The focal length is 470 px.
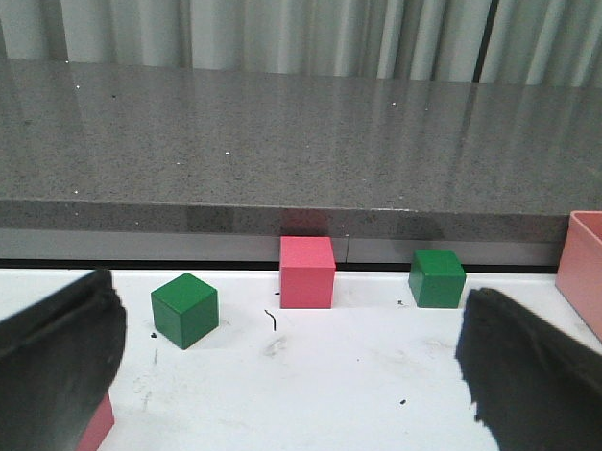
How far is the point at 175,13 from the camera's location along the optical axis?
1.048 metres

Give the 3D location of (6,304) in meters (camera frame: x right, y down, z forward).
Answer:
(-0.320, 0.085, 0.521)

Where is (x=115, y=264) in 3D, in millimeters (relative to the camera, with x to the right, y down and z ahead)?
(-229, 48, 590)

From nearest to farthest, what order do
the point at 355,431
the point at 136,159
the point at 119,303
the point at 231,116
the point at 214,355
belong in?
the point at 119,303 < the point at 355,431 < the point at 214,355 < the point at 136,159 < the point at 231,116

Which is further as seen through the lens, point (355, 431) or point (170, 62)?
point (170, 62)

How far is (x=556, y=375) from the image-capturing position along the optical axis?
7.3 centimetres

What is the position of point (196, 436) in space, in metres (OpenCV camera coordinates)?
(-0.087, 0.175, 0.403)

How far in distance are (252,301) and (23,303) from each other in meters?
0.249

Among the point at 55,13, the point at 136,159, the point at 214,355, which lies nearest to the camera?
the point at 214,355

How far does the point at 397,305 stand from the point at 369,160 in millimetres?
224

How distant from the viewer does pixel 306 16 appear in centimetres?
105.4

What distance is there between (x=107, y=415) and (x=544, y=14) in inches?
45.71

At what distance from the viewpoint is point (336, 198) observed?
1.880 ft

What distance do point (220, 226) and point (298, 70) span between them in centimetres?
66.9

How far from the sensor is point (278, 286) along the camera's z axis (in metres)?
0.572

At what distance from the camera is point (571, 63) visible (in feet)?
3.721

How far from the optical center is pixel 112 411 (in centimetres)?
41.8

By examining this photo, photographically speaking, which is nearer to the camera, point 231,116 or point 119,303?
point 119,303

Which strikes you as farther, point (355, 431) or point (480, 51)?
point (480, 51)

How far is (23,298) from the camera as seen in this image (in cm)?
53.0

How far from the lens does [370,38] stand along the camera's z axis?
1.083m

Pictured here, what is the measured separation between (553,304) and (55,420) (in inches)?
23.60
